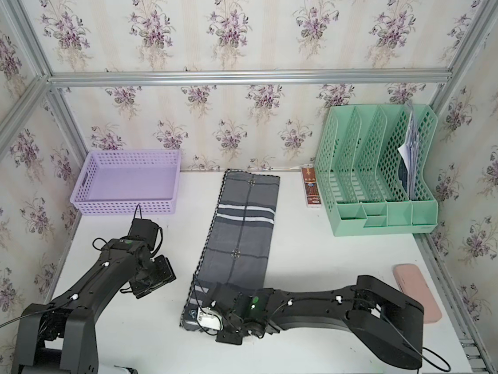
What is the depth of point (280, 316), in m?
0.583
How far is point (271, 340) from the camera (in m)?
0.853
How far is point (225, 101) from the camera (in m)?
1.066
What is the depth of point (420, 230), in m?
1.055
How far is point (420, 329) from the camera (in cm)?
48.9
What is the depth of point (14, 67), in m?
0.846
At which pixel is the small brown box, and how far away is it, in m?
(314, 197), 1.144 m
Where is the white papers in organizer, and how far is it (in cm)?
(408, 153), 93.8 cm
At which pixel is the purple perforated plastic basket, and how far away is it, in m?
(119, 178), 1.235 m
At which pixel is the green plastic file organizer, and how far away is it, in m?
(376, 167), 1.090 m
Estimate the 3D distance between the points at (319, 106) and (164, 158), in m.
0.586
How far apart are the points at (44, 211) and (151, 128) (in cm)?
43.3
